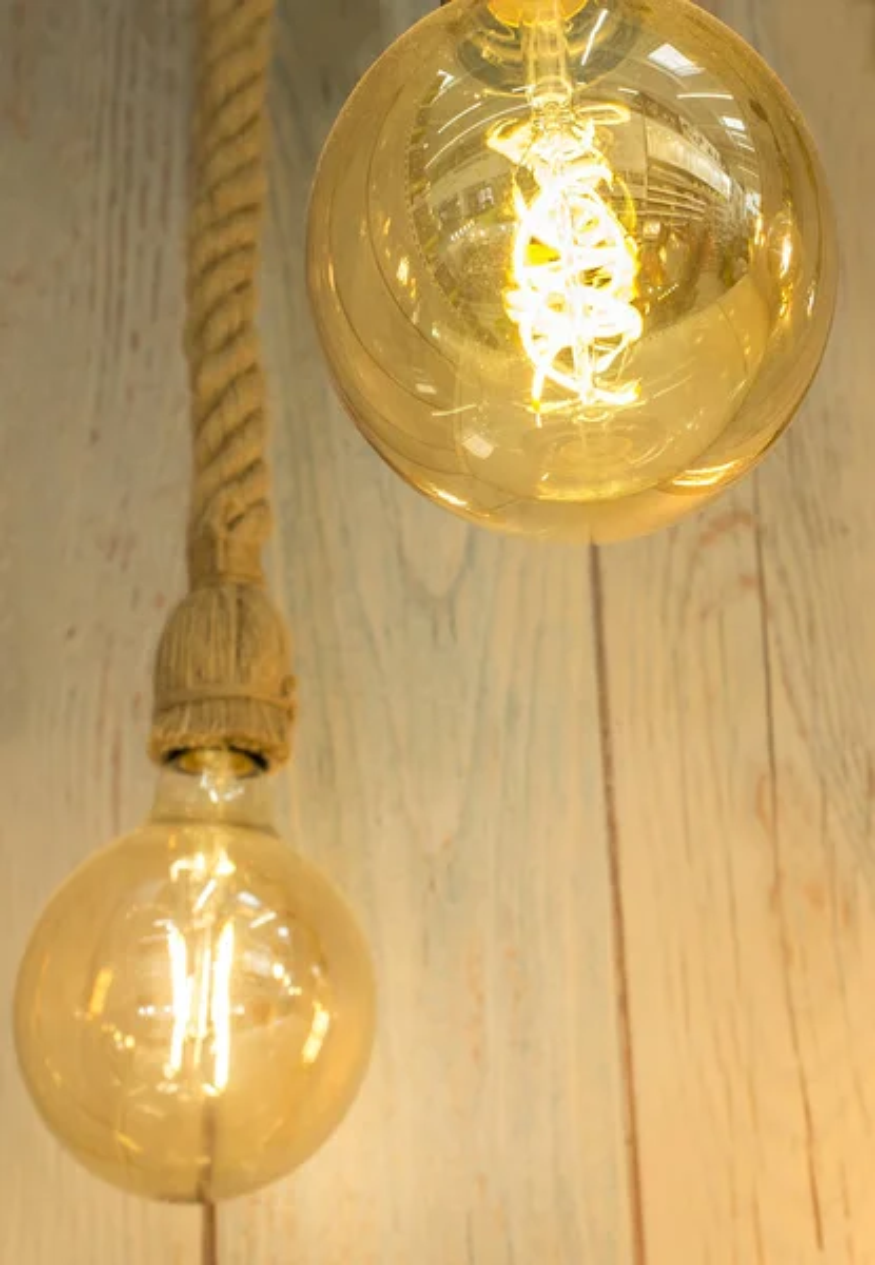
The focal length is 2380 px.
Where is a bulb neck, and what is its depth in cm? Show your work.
Position in the image: (216, 791)
Edge pixels: (159, 785), (273, 795)
Size in pixels = √((273 − 159)² + (795 − 785)²) = 114 px
Real size ≈ 4.0 cm
Distance from the camera = focal length × real size / size in pixels = 2380 × 4.0 / 114 = 83.5 cm
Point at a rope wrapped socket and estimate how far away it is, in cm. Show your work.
Position in the image: (224, 677)
Edge pixels: (220, 747), (228, 582)
Size in pixels = √((228 − 220)² + (747 − 582)²) = 165 px
Real size ≈ 5.6 cm
Distance from the camera = focal length × real size / size in pixels = 2380 × 5.6 / 165 = 80.8 cm
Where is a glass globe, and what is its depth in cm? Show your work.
Position in the image: (197, 1000)
Edge pixels: (171, 1198), (222, 760)
Size in pixels = √((222 − 171)² + (1198 − 760)²) = 441 px
Real size ≈ 14.6 cm
Distance from the camera = focal length × real size / size in pixels = 2380 × 14.6 / 441 = 78.8 cm
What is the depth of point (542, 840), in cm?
102.2
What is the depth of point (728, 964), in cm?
100.4
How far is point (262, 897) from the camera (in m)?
0.80
